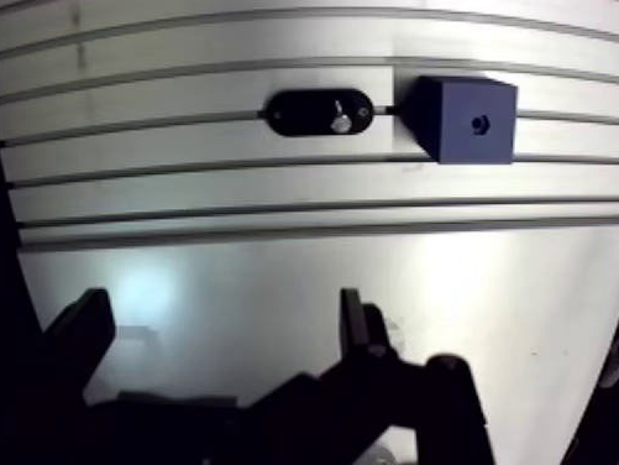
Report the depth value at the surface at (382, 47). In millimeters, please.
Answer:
roughly 434mm
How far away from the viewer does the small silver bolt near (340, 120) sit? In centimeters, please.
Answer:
roughly 41.9cm
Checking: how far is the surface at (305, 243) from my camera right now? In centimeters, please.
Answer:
roughly 50.2cm
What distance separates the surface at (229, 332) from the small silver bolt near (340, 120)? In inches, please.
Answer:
roughly 11.0in
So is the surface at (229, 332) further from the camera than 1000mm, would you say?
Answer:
no
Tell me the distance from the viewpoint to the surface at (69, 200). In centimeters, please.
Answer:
roughly 48.0cm
